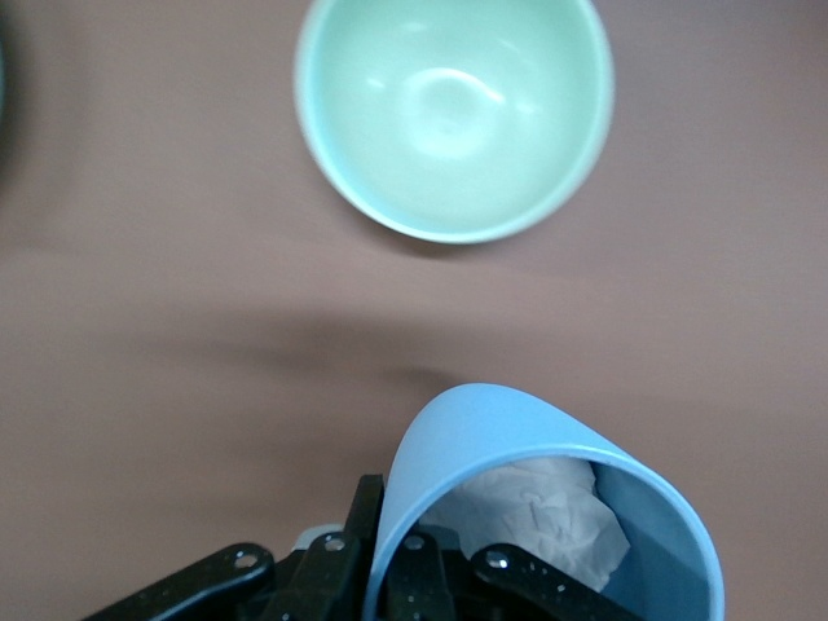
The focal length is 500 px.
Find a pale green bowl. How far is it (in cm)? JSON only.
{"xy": [456, 115], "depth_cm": 25.9}
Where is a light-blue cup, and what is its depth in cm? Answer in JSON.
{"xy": [479, 427], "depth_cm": 13.5}
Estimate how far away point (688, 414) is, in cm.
29.6
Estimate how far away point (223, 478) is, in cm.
28.3
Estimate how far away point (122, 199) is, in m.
0.264
